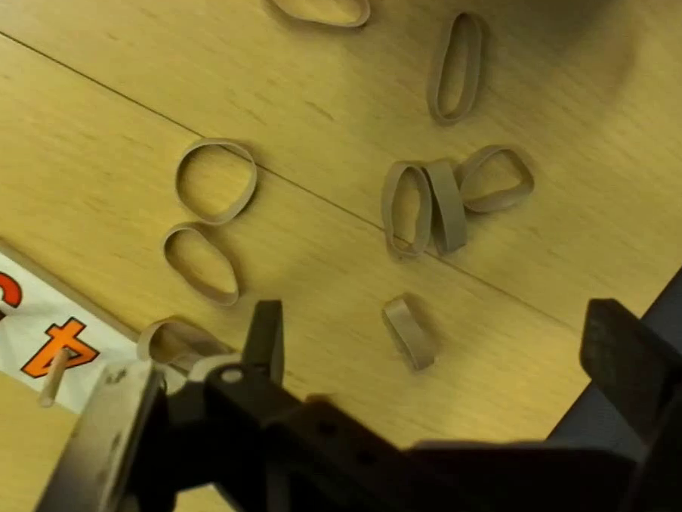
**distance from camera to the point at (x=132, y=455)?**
The point at (x=132, y=455) sits about 8.8 centimetres away.

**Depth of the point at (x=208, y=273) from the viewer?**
It's 29.9 centimetres away.

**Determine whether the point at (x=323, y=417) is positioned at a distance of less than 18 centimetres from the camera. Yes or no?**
yes

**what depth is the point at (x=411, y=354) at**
I'd estimate 33.8 centimetres.

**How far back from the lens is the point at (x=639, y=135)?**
33.1 centimetres from the camera.

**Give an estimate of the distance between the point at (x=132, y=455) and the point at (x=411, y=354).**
The distance is about 26.3 centimetres.

